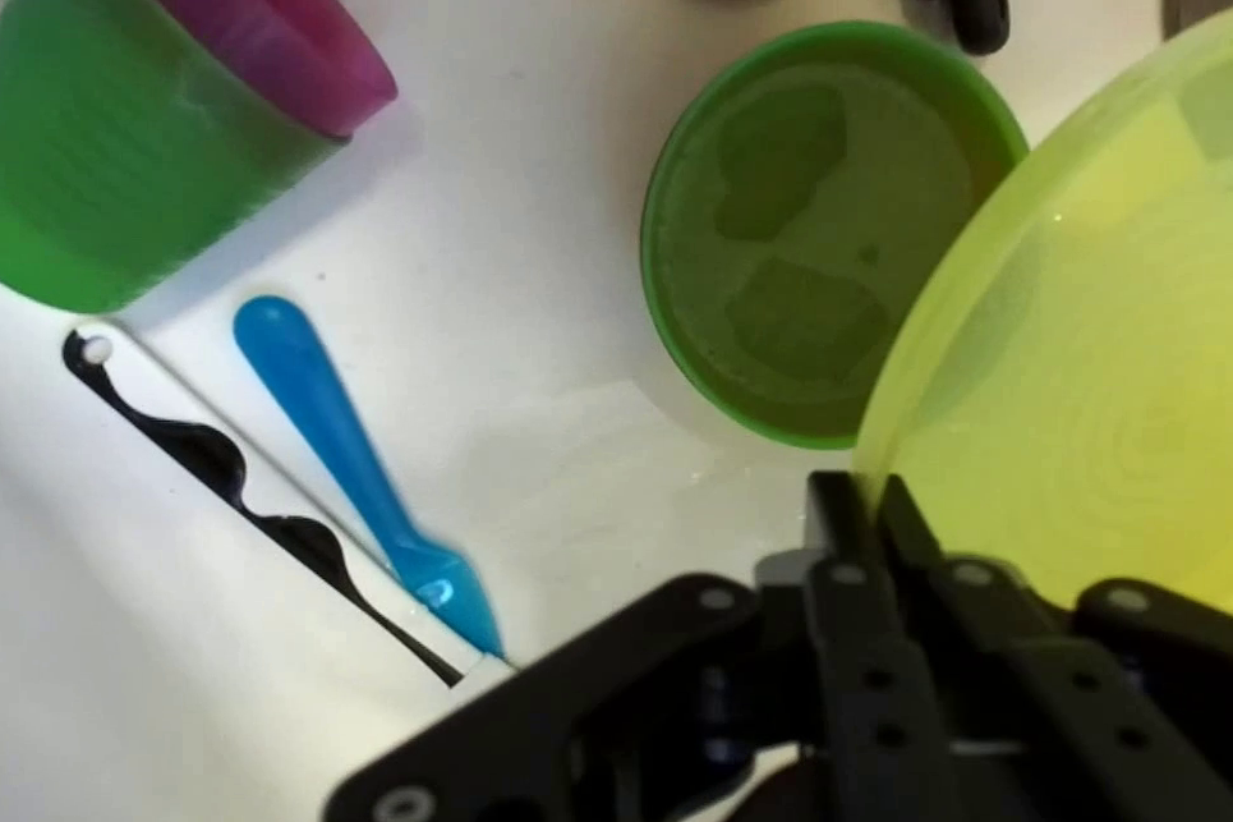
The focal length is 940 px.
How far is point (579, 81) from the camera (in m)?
0.29
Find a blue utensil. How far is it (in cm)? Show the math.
Position in the image: (279, 343)
Edge pixels: (252, 300), (486, 651)
Apparent span = sqrt((486 - 252)^2 + (651 - 300)^2) = 422 px
True span: about 14.1 cm
Depth = focal length * true span / apparent span = 940 * 14.1 / 422 = 31.4 cm
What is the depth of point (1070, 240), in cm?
16.5
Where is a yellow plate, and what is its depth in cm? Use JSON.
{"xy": [1181, 407], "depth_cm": 20.0}
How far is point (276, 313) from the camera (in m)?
0.29
